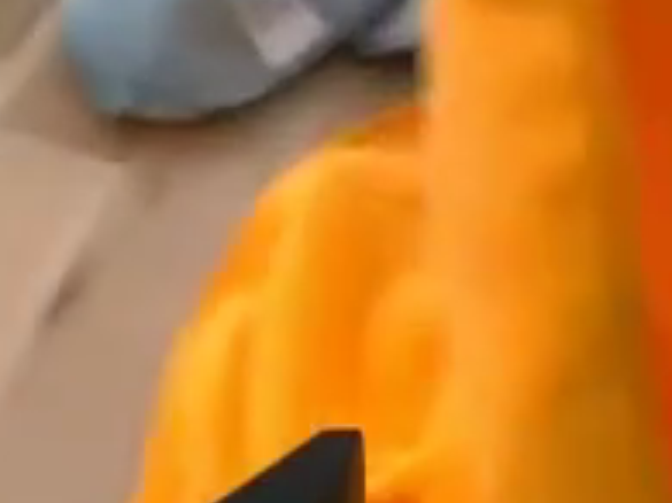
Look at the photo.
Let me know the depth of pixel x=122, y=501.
about 26.4 centimetres
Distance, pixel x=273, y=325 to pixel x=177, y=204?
about 6.4 centimetres
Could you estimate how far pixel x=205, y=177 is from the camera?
about 32.1 centimetres
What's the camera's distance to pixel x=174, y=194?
about 31.7 centimetres
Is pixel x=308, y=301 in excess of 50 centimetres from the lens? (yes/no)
no
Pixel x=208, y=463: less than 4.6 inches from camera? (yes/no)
no
